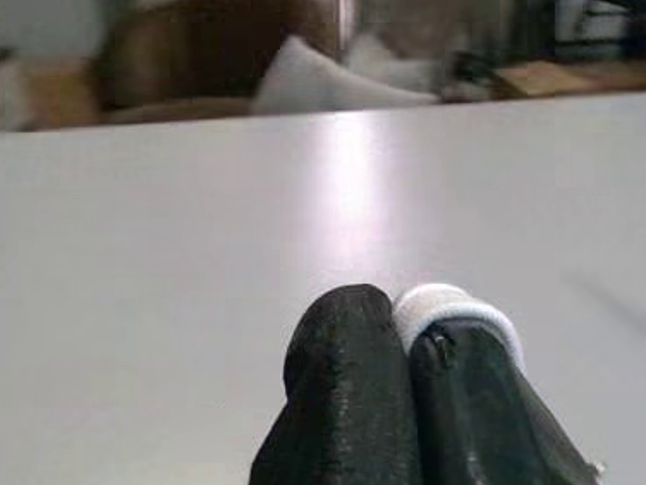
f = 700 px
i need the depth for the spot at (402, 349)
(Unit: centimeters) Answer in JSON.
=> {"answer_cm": 8.1}
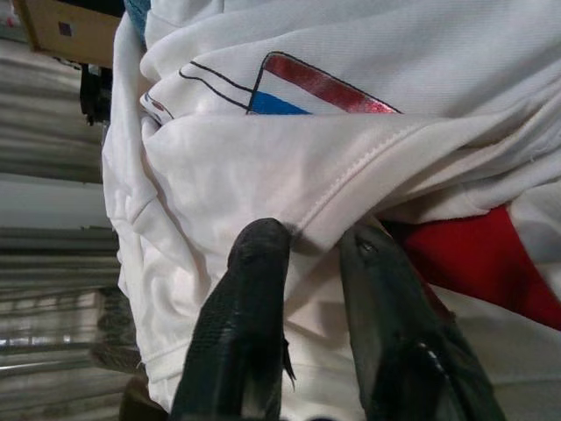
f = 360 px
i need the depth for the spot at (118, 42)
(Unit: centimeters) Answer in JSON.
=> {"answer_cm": 18.6}
